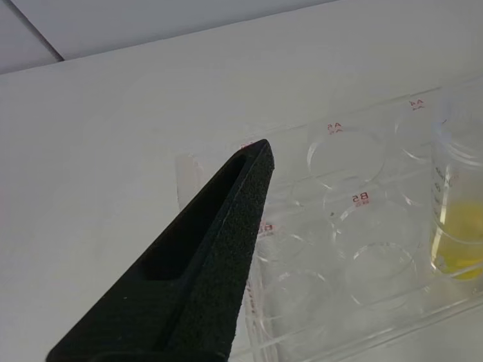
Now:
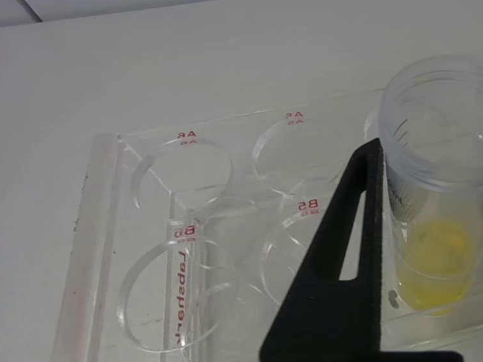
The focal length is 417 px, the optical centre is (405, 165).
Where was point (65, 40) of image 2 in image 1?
[95, 75]
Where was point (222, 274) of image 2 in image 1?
[279, 266]
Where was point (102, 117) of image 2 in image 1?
[144, 142]
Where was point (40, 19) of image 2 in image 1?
[63, 58]
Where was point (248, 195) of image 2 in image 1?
[289, 198]
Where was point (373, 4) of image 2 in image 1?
[371, 19]
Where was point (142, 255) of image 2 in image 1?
hidden
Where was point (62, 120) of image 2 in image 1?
[109, 147]
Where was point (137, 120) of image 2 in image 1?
[177, 141]
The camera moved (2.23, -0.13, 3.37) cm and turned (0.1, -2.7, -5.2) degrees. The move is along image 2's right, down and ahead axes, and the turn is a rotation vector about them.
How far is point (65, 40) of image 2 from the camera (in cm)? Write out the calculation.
In image 1: (95, 75)
Lens distortion: too large to triangulate
Depth ≈ 26.6 cm
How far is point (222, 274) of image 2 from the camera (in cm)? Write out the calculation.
In image 1: (279, 266)
Lens distortion: small
With the camera's turn undone = (279, 266) rotated by (-0.1, 2.7, 5.2) degrees = (292, 255)
Disparity in x = 292 - 222 = 70 px
Pixels from centre = 292 - 405 = -113 px
Depth = (focal length · move right - pixels from centre · move ahead) / disparity = (417 · 2.23 - (-113) · 3.37) / 70 = (929.91 - (-380.81)) / 70 = 1310.72 / 70 = 18.7 cm
